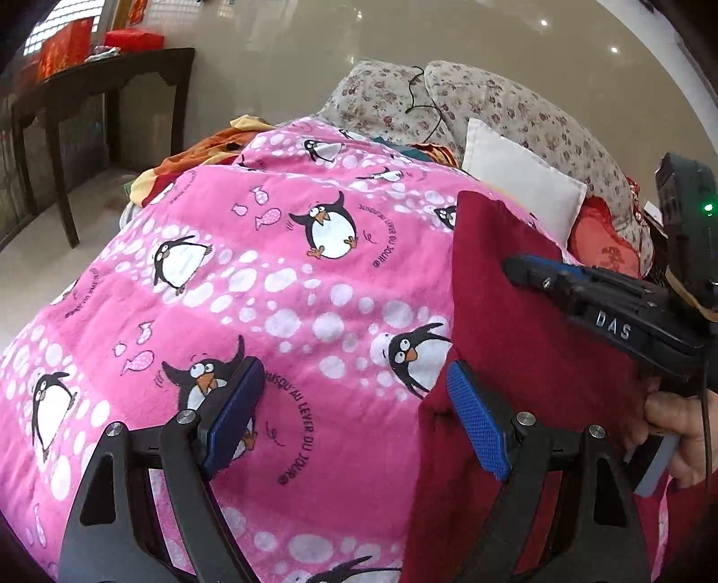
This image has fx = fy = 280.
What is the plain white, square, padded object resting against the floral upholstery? A white pillow
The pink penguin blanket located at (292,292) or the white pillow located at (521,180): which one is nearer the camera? The pink penguin blanket.
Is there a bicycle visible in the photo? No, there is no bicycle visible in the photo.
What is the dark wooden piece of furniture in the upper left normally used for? It is a table, which is normally used for holding or displaying objects on its top.
